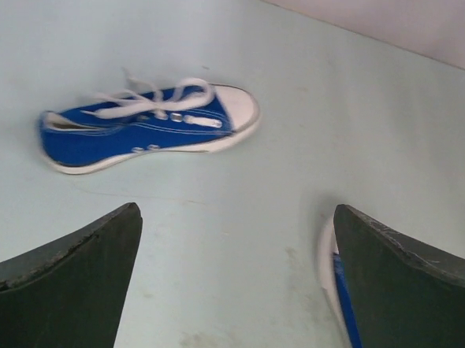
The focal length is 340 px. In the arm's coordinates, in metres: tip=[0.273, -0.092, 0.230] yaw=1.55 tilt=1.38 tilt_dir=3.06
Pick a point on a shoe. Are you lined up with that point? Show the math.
Shoe: pixel (194, 117)
Going straight down, the gripper lands at: (169, 292)
Offset right in the image ≈ 0.004 m
Offset up in the image ≈ 0.175 m
Image right, in the arm's axes = (cos(yaw), sin(yaw)) = (cos(1.55), sin(1.55)) = (0.021, 1.000)
Image up, in the arm's axes = (-sin(yaw), cos(yaw)) = (-1.000, 0.021)
Move = offset right · image right + offset up · image up = 0.004 · (0.021, 1.000) + 0.175 · (-1.000, 0.021) = (-0.175, 0.008) m
Goal = tip + move = (0.273, -0.092) + (-0.175, 0.008) = (0.098, -0.084) m
Distance to move = √((-0.175)² + 0.008²) = 0.175 m
Lined up (within 0.02 m)? 0.175 ≥ 0.02, so no
